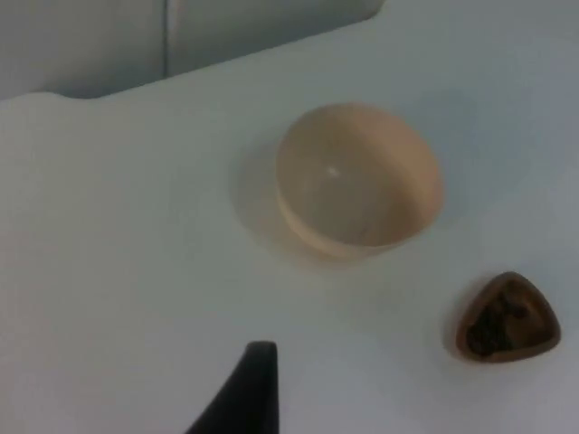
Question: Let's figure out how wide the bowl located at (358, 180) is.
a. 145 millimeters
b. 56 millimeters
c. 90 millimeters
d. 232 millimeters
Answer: a

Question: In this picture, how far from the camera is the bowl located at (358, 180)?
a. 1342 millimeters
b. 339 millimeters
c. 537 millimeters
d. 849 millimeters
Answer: c

